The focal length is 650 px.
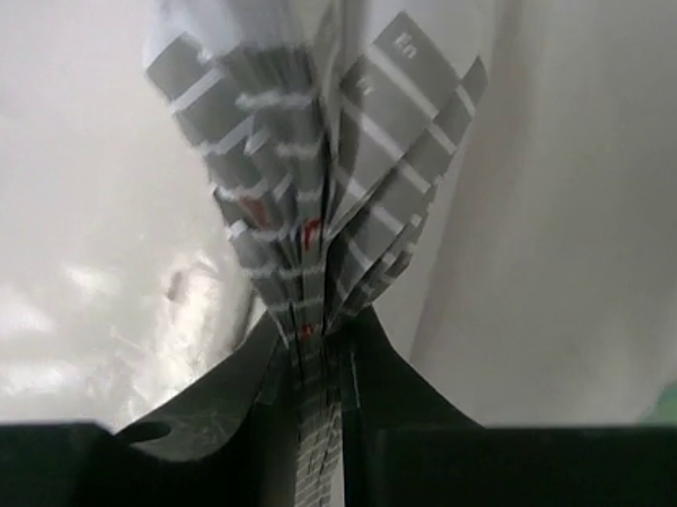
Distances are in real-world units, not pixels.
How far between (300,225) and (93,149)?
381mm

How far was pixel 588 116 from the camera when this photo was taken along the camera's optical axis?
27.1 centimetres

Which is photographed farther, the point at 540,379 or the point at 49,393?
the point at 49,393

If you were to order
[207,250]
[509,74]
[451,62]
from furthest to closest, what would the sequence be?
[207,250] → [509,74] → [451,62]

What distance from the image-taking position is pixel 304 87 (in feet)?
0.314

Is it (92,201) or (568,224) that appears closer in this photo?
(568,224)

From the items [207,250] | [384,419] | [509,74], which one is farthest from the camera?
[207,250]

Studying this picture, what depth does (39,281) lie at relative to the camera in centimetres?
44.9

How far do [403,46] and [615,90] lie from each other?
20.2 centimetres

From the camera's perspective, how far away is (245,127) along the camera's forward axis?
0.310 ft

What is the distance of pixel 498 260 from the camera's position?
284 millimetres

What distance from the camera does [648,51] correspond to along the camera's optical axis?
26.1cm

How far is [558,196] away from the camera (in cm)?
27.4

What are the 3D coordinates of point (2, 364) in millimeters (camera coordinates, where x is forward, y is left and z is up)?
(458, 237, -78)

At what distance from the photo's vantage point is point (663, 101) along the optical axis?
0.841ft

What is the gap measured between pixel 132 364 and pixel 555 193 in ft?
0.861

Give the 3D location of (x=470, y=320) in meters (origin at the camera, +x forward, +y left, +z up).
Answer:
(0.288, -0.059, -0.030)

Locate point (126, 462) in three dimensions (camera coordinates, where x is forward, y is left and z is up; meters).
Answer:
(0.042, 0.014, -0.013)

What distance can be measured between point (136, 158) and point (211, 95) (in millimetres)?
341

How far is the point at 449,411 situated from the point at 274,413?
2.6 centimetres

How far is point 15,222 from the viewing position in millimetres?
473

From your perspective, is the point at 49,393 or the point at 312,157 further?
the point at 49,393

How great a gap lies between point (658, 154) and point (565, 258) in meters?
0.056
